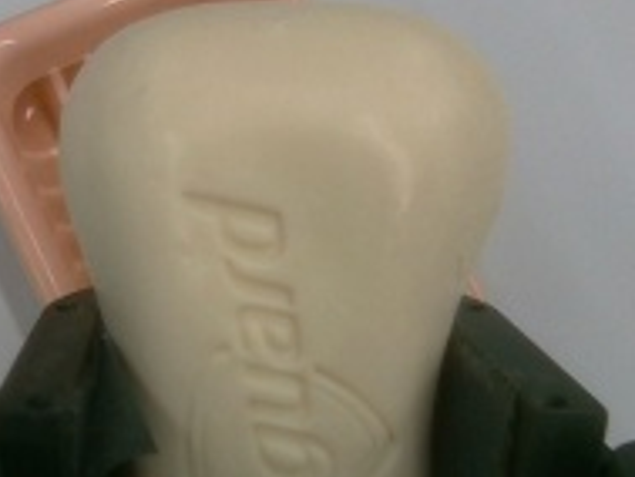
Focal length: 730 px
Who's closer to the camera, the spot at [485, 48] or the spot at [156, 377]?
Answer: the spot at [156, 377]
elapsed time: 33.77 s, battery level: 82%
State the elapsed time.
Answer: 33.77 s
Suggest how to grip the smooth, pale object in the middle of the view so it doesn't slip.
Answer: Firmly and evenly from both sides
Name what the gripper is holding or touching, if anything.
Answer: Possibly the cream soap bar, between its jaws
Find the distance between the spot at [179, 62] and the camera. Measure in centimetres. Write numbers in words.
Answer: eight centimetres
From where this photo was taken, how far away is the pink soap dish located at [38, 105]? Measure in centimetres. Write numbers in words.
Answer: seventeen centimetres
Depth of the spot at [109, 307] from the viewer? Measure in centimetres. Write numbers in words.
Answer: eight centimetres
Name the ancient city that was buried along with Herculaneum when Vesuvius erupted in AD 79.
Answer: Pompeii
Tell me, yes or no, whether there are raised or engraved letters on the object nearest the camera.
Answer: Yes, there are letters on its surface.
